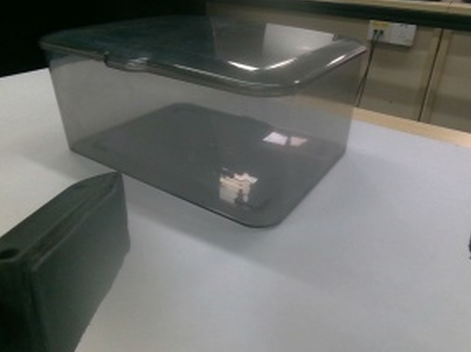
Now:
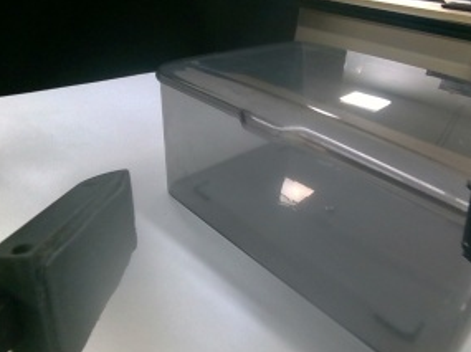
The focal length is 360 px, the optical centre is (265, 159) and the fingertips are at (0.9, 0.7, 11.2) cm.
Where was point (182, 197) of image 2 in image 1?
[84, 151]
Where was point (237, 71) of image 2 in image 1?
[107, 33]
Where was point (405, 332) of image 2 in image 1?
[257, 207]
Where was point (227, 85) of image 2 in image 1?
[96, 40]
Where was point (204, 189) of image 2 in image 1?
[103, 143]
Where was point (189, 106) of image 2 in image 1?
[69, 64]
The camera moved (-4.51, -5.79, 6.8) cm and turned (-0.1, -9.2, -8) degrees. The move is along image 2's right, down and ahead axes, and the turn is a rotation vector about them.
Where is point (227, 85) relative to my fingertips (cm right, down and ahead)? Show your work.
Same point in image 1: (96, 40)
Lens distortion: small
Corrected for the turn = (96, 40) rotated by (0.1, 9.2, 8) degrees = (179, 29)
Parallax in y = 29 - 85 = -56 px
Pixels from centre = 29 - 159 = -130 px
Depth = (focal length * move down - pixels from centre * move ahead) / parallax = (360 * (-5.79) - (-130) * 6.8) / (-56) = (-2084.4 - (-884)) / (-56) = -1200.4 / (-56) = 21.4 cm
Right of the camera = (x - centre x) * depth / focal length = (227 - 265) * 21.4 / 360 = -2.3 cm
Down from the camera = (y - centre y) * depth / focal length = (85 - 159) * 21.4 / 360 = -4.4 cm
Offset = (right, down, depth) - fingertips = (-2.3, -4.4, 21.4) - (0.9, 0.7, 11.2) = (-3.2, -5.1, 10.2) cm
Between the fingers? no
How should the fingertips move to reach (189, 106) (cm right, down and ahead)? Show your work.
Same point in image 1: (69, 64)
Lens distortion: small
Corrected for the turn = (69, 64) rotated by (0.1, 9.2, 8) degrees = (152, 49)
Parallax in y = 49 - 106 = -57 px
Pixels from centre = 49 - 159 = -110 px
Depth = (focal length * move down - pixels from centre * move ahead) / parallax = (360 * (-5.79) - (-110) * 6.8) / (-57) = (-2084.4 - (-748)) / (-57) = -1336.4 / (-57) = 23.4 cm
Right of the camera = (x - centre x) * depth / focal length = (189 - 265) * 23.4 / 360 = -4.9 cm
Down from the camera = (y - centre y) * depth / focal length = (106 - 159) * 23.4 / 360 = -3.4 cm
Offset = (right, down, depth) - fingertips = (-4.9, -3.4, 23.4) - (0.9, 0.7, 11.2) = (-5.8, -4.1, 12.2) cm
Between the fingers? no
